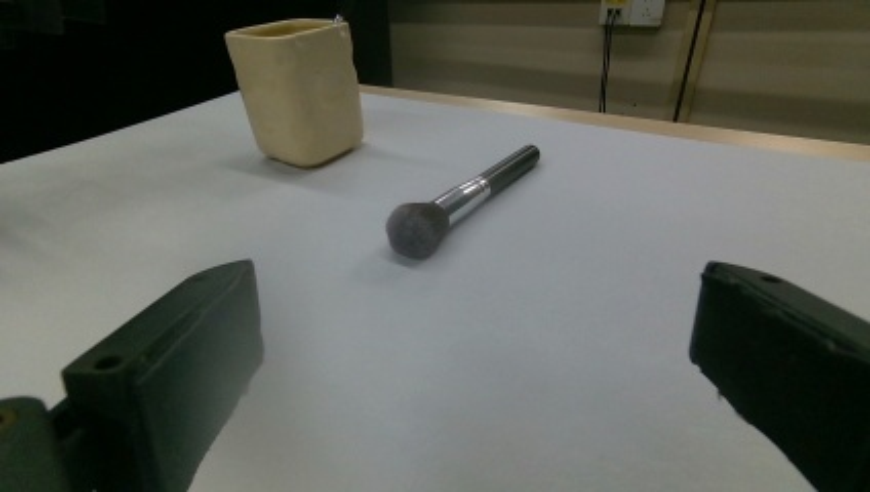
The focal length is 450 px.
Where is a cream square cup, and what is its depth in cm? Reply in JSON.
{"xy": [292, 56], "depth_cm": 33.4}
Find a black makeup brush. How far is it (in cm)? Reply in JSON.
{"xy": [421, 220], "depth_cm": 25.8}
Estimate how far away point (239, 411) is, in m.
0.188
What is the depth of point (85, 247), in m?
0.307
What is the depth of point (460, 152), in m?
0.398
